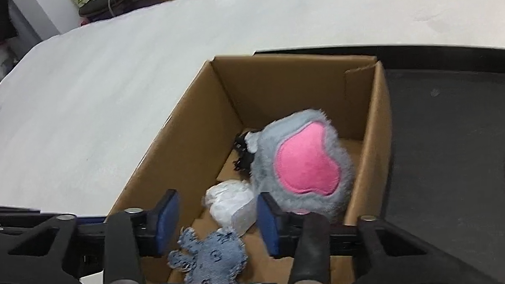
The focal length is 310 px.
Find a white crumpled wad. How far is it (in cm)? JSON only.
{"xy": [230, 206], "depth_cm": 22.6}
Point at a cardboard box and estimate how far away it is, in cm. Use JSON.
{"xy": [163, 148], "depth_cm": 22.3}
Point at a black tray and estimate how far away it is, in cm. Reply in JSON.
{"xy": [461, 114], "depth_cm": 21.8}
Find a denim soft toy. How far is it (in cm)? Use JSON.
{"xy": [213, 259], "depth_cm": 20.5}
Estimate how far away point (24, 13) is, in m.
1.404
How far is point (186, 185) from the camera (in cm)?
24.4
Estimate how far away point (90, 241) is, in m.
0.089
